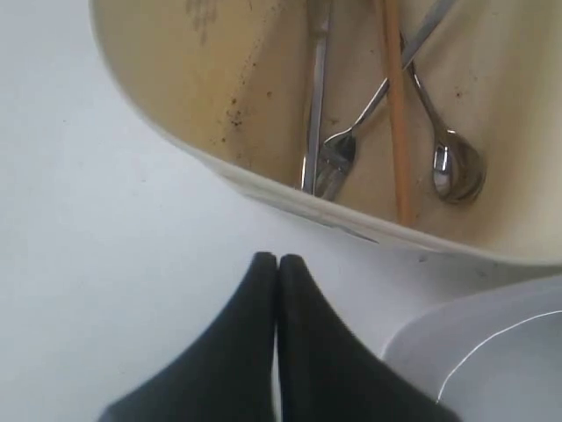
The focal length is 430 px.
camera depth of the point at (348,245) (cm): 26
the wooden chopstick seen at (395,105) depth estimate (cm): 27
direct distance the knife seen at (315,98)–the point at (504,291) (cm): 16
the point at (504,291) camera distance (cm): 24
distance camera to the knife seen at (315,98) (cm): 27
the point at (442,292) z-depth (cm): 25
